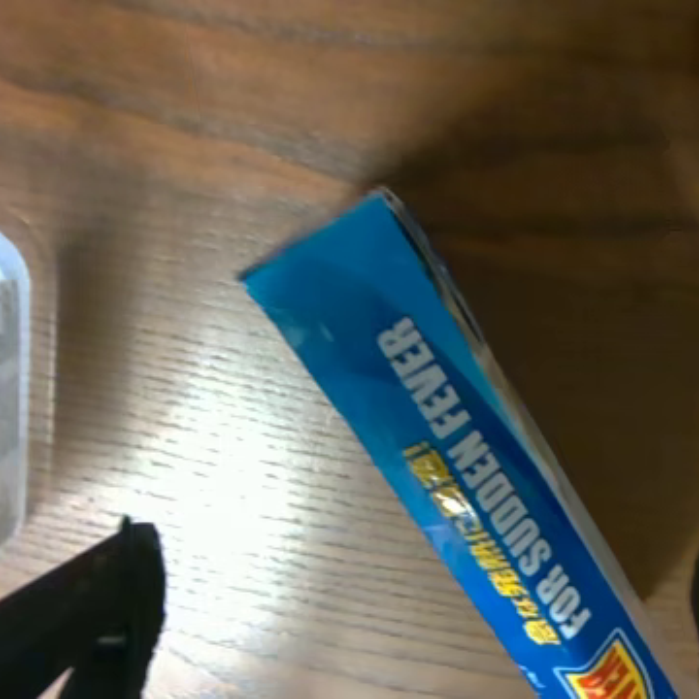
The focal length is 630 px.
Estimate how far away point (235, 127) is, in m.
0.184
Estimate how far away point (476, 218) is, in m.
0.189
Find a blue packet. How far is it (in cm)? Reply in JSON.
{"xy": [358, 298], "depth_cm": 8.9}
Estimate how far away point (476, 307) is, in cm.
19.7
